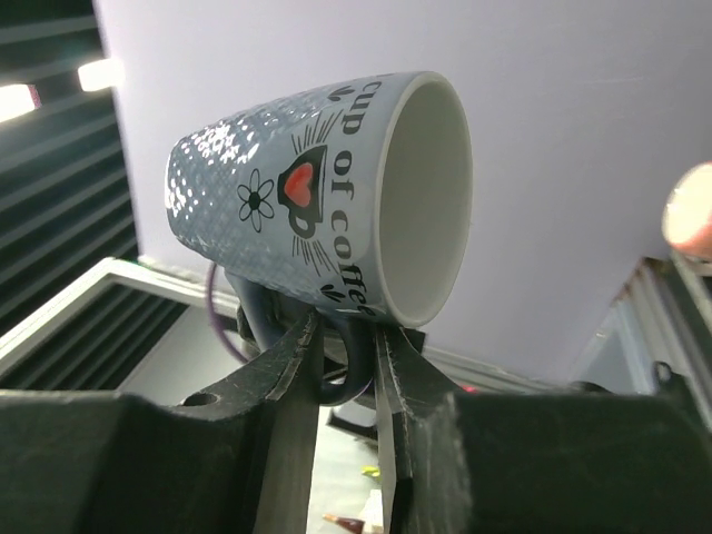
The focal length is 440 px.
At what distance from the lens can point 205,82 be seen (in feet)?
2.113

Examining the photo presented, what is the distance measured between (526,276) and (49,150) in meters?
2.592

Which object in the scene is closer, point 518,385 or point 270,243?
point 270,243

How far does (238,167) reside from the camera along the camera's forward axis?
125 millimetres

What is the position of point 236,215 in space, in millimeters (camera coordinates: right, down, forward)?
(-37, -14, 127)

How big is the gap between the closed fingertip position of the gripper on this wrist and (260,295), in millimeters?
32

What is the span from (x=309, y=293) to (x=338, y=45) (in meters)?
0.527

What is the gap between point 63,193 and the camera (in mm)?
2543

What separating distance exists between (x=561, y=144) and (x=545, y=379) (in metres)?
0.444

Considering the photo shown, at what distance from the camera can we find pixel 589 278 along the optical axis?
0.651 meters

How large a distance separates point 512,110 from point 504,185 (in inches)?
4.01

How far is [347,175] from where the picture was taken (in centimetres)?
10.0

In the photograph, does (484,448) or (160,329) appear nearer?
(484,448)

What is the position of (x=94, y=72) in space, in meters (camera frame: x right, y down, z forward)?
(-1.446, -1.028, 2.317)

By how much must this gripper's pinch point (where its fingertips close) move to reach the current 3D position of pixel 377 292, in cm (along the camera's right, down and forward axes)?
(0.9, -1.2, -4.3)

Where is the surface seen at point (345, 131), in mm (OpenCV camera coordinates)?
(-4, -31, 102)

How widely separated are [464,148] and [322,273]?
0.068 meters

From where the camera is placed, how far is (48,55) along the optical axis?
210.7cm

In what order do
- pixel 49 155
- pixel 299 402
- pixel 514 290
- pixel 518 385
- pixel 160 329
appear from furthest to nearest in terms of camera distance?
pixel 160 329 → pixel 49 155 → pixel 518 385 → pixel 514 290 → pixel 299 402

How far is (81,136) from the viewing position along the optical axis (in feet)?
8.121

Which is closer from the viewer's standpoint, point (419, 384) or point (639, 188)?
point (419, 384)

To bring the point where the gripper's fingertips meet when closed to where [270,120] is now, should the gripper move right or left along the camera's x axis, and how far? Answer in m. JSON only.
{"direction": "left", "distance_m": 0.021}

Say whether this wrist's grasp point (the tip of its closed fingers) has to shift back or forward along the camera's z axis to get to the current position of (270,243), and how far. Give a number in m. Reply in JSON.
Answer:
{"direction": "back", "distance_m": 0.030}

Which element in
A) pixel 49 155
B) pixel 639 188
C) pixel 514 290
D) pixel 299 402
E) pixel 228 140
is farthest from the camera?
pixel 49 155

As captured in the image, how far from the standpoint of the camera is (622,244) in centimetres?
60.6

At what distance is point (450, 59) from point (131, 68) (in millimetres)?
486

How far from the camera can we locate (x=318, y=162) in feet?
0.344
